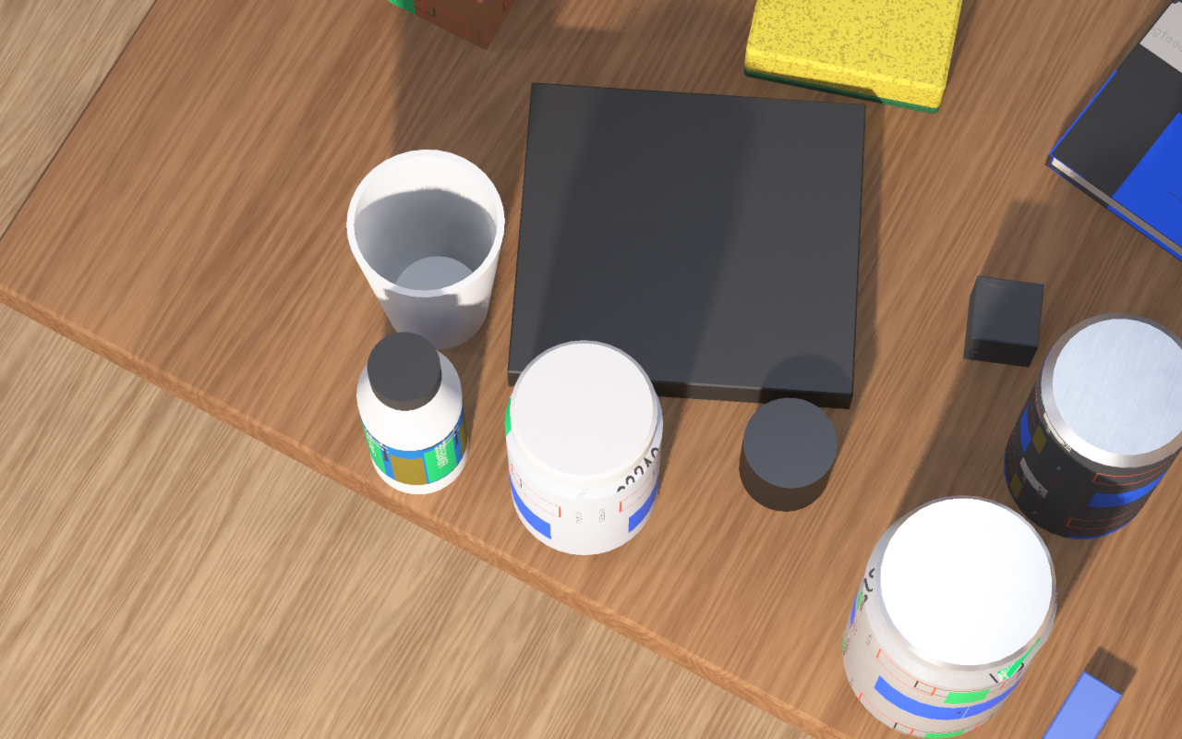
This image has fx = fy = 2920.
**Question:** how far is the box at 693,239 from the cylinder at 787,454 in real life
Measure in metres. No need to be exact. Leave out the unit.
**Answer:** 0.1

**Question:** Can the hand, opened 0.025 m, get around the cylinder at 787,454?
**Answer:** no

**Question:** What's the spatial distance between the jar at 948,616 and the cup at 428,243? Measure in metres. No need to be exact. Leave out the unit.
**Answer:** 0.3

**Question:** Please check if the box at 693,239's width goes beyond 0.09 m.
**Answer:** yes

